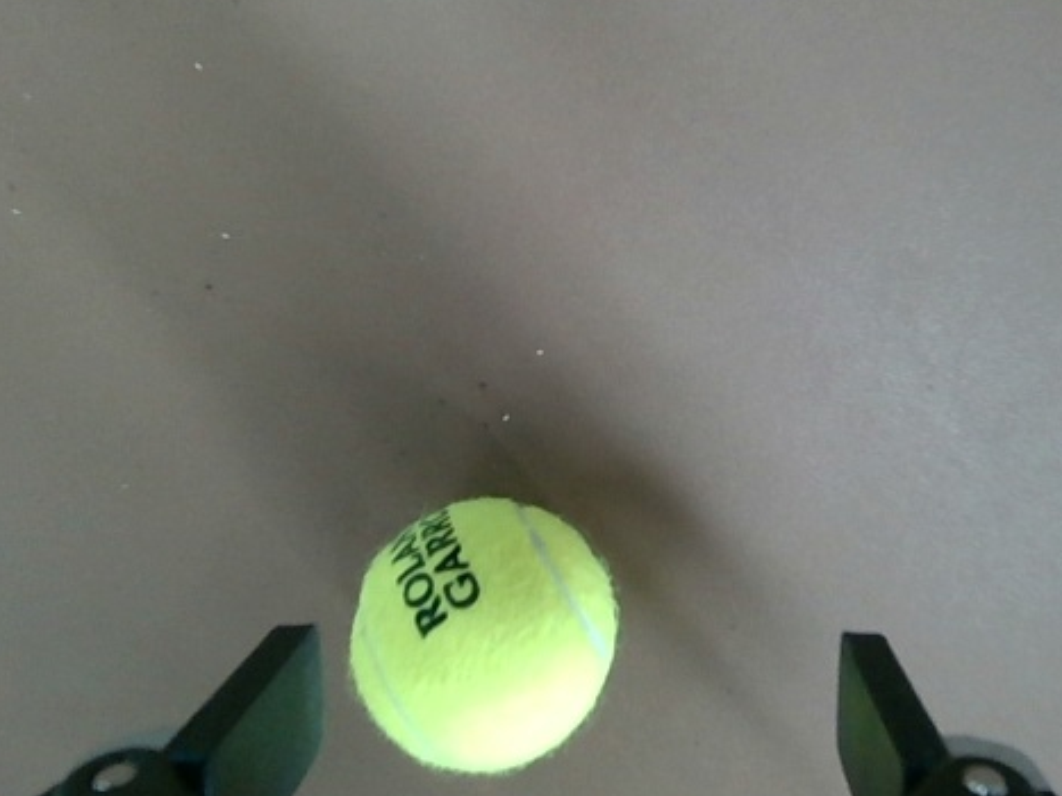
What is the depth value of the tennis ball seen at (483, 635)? Maybe 199 millimetres.
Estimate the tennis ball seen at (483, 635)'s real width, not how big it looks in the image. Somewhere near 64 millimetres.
